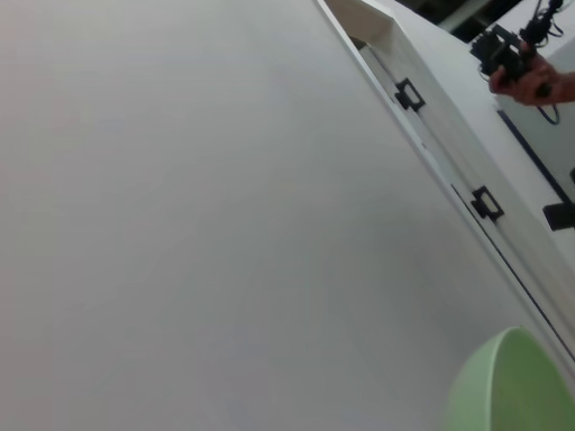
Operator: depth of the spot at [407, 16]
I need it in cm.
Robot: 309.6 cm
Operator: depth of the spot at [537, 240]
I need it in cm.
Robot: 249.5 cm
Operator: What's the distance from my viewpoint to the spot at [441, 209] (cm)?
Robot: 160.4 cm
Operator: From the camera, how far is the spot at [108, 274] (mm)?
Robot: 608 mm
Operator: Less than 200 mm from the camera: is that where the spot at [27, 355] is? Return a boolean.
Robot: false
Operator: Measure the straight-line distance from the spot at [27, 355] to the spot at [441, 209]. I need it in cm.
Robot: 124.5 cm
